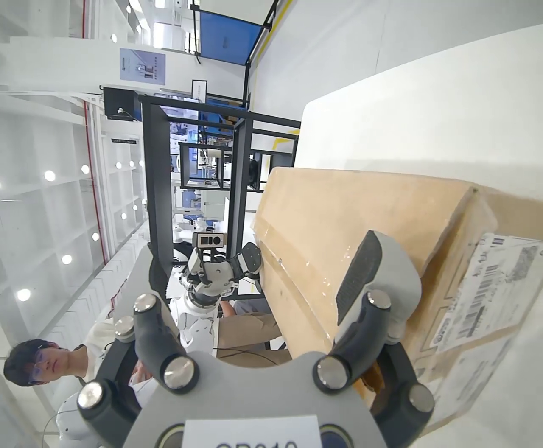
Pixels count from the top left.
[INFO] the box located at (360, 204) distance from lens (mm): 147
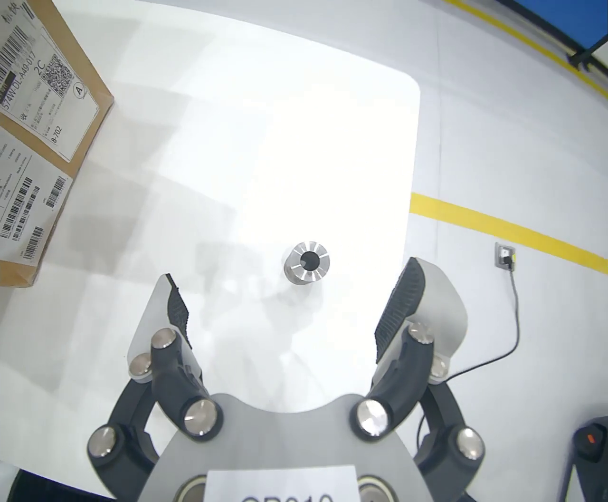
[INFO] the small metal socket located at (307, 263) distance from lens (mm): 228
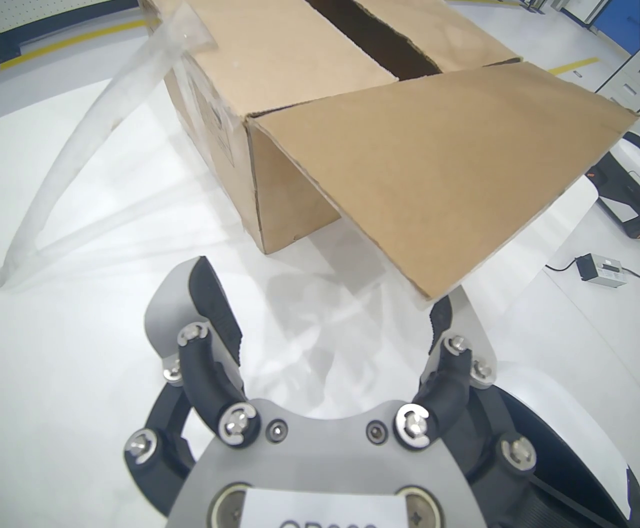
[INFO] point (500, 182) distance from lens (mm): 109
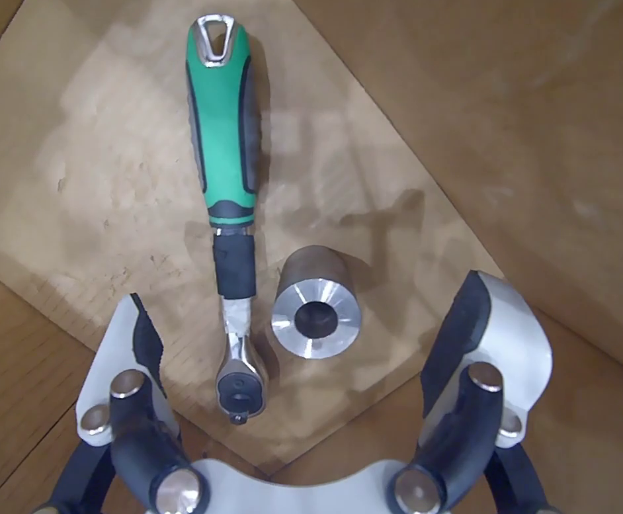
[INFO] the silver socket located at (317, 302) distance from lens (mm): 148
